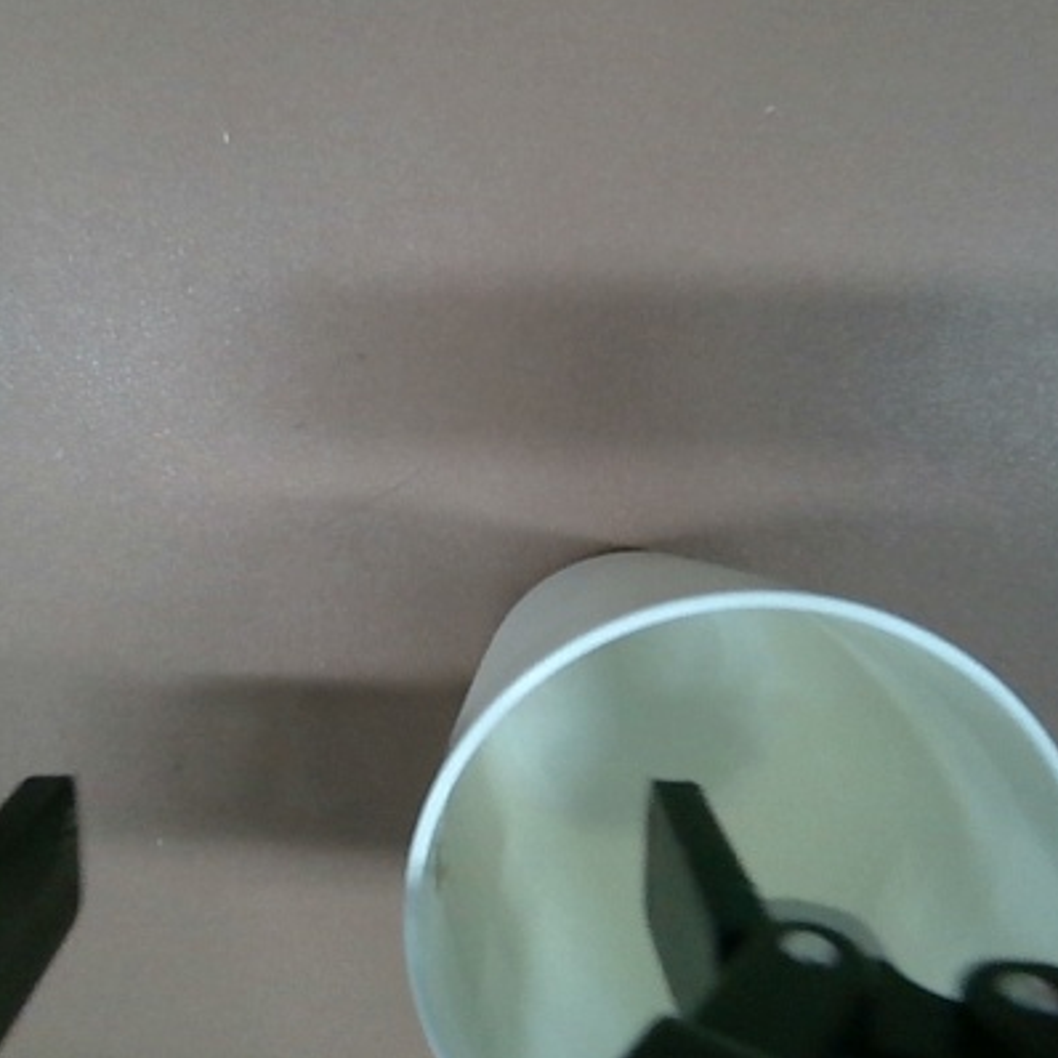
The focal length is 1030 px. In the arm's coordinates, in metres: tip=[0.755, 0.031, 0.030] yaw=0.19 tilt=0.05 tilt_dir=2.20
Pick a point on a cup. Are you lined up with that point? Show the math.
Cup: at (886, 788)
Spot straight below the gripper: (377, 765)
Error right in the picture ≈ 0.087 m
Error up in the picture ≈ 0.004 m
Picture right, in the arm's axes = (cos(yaw), sin(yaw)) = (cos(0.19), sin(0.19)) = (0.982, 0.189)
Picture up, in the arm's axes = (-sin(yaw), cos(yaw)) = (-0.189, 0.982)
Move = error right × picture right + error up × picture up = 0.087 × (0.982, 0.189) + 0.004 × (-0.189, 0.982) = (0.085, 0.020) m
New position = tip + move = (0.755, 0.031) + (0.085, 0.020) = (0.840, 0.051) m
Length of the move = √(0.085² + 0.020²) = 0.087 m
Lined up (within 0.02 m)? 0.087 ≥ 0.02, so no
